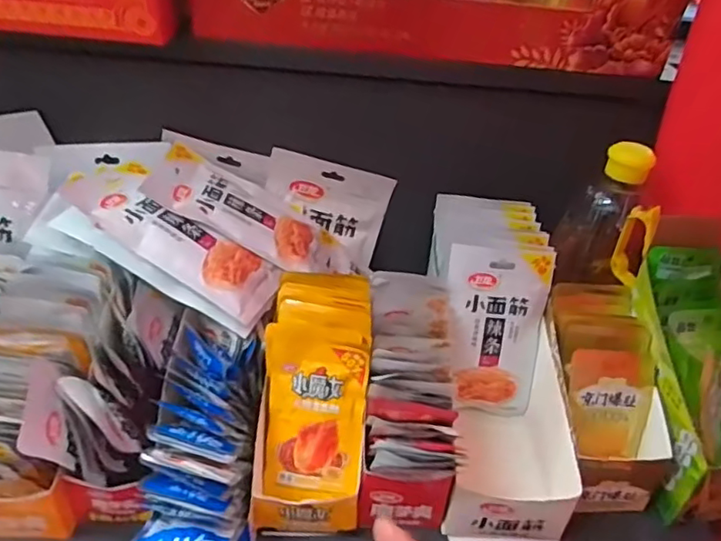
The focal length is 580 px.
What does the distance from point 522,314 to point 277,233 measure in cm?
25.1

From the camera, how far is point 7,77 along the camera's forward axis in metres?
0.72

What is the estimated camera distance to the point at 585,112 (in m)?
0.57

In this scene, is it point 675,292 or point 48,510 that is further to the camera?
point 675,292

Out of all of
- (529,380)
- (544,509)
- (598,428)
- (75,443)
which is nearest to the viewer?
(75,443)

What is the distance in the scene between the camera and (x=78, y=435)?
0.43 metres

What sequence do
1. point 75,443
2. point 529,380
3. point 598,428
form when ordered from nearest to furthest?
point 75,443
point 598,428
point 529,380

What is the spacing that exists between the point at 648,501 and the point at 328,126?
51.1 cm

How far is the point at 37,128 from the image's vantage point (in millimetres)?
593

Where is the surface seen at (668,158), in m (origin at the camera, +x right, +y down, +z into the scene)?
(0.382, -0.139, 0.697)

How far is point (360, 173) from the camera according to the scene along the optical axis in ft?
2.04

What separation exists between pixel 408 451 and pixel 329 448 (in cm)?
9.8

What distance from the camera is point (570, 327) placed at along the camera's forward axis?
528 mm

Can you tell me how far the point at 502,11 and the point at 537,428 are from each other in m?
0.41

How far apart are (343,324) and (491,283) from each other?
0.15m

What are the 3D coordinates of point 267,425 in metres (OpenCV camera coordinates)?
(-0.078, 0.130, 0.497)

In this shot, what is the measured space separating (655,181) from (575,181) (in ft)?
0.71

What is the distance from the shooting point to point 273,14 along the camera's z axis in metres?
0.52

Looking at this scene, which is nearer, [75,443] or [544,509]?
[75,443]

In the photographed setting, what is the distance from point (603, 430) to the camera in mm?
524

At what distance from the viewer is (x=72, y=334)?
45.6 centimetres

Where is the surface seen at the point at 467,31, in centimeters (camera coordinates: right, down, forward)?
(10.0, -22.2, 53.3)
